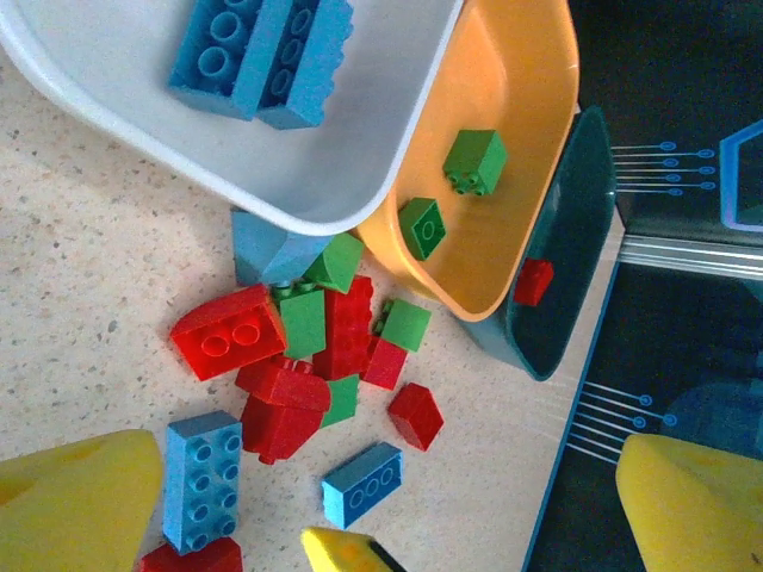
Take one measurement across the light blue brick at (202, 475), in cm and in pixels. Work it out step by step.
Physical size ≈ 6.8 cm
Endpoints: (199, 549), (205, 415)
Size in pixels = √((205 − 199)² + (549 − 415)²) = 134 px
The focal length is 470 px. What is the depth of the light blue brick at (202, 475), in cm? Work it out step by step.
Depth = focal length × physical size / size in pixels = 470 × 6.8 / 134 = 23.9 cm
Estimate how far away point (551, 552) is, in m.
0.737
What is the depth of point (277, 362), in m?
0.248
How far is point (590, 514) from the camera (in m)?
0.727
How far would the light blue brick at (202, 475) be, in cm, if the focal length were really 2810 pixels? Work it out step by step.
Depth = focal length × physical size / size in pixels = 2810 × 6.8 / 134 = 142.6 cm
